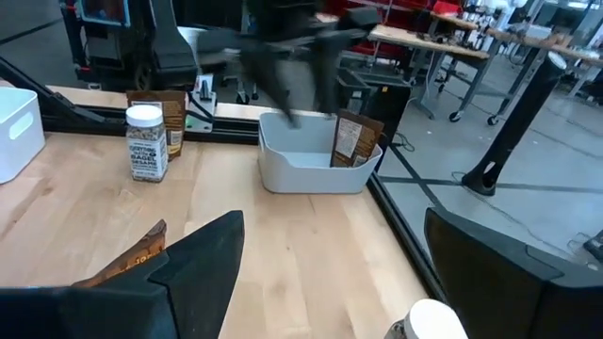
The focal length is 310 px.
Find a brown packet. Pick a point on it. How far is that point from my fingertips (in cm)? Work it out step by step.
Where the fingertips would meet: pixel (333, 222), depth ≈ 10.9 cm
Brown packet: pixel (359, 130), depth ≈ 50.6 cm
Forward = object depth − fingertip depth = 50.6 − 10.9 = 39.7 cm
Right of the fingertips ≈ 8.2 cm
Down from the fingertips ≈ -8.5 cm
Straight-line distance = √(forward² + right² + down²) = √(39.7² + 8.2² + (-8.5)²) = 41.4 cm
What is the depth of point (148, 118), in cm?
40.4
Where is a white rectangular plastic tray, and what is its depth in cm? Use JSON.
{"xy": [296, 170], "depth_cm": 46.6}
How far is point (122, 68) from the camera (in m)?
2.376
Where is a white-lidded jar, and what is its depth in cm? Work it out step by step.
Pixel: (145, 135)
Edges: (143, 104), (150, 181)
Apparent size = √((150 − 143)² + (181 − 104)²) = 77 px
True size ≈ 11.2 cm
Depth = focal length × true size / apparent size = 310 × 11.2 / 77 = 45.1 cm
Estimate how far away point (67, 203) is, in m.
0.392
